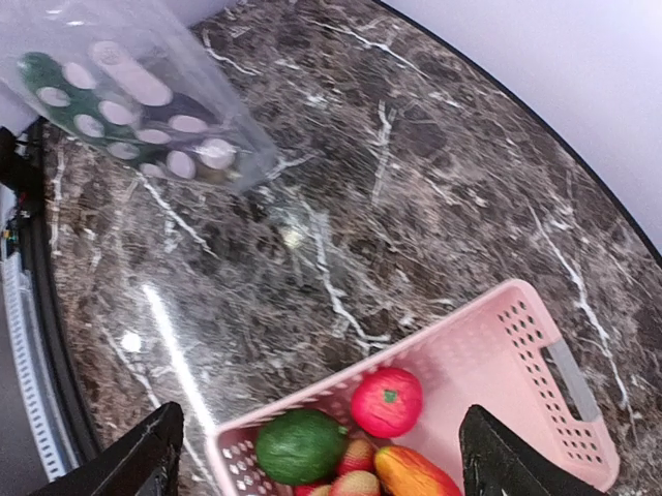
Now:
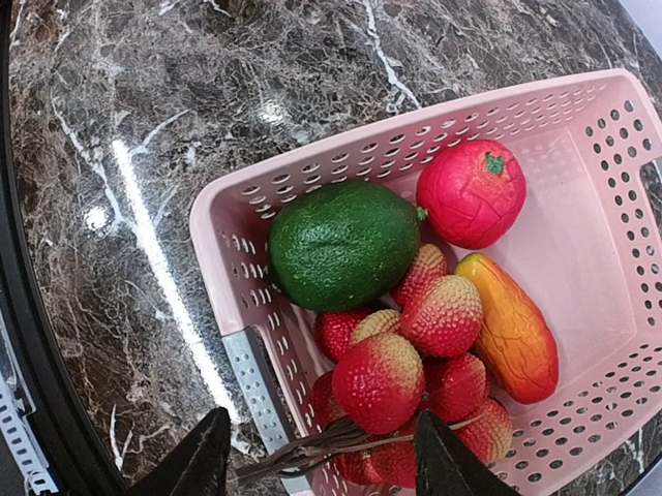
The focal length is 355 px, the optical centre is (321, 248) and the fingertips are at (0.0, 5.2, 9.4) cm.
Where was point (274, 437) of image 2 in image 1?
out of view
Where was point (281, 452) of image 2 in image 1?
out of view
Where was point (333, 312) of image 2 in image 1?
[297, 485]
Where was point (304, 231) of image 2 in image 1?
[271, 448]
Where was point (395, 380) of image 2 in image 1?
out of view
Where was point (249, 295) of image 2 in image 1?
[243, 480]
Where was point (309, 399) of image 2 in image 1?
out of view
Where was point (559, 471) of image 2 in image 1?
out of view
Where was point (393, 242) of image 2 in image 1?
[323, 453]
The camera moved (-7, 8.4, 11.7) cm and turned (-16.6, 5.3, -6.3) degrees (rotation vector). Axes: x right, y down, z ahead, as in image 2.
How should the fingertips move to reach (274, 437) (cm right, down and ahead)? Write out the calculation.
Match in image 1: out of view, so can't triangulate
Depth ≈ 13.6 cm
Right of the camera ≈ -2.0 cm
Down from the camera ≈ 8.1 cm
Offset = (right, down, depth) − fingertips = (-2.0, 8.1, 13.6) − (0.0, 5.2, 9.4) = (-2.0, 2.9, 4.2) cm
Between the fingers? no
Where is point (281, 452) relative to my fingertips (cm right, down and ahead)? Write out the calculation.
Match in image 1: out of view, so can't triangulate
Depth ≈ 12.6 cm
Right of the camera ≈ -1.6 cm
Down from the camera ≈ 8.2 cm
Offset = (right, down, depth) − fingertips = (-1.6, 8.2, 12.6) − (0.0, 5.2, 9.4) = (-1.6, 3.0, 3.2) cm
Between the fingers? no
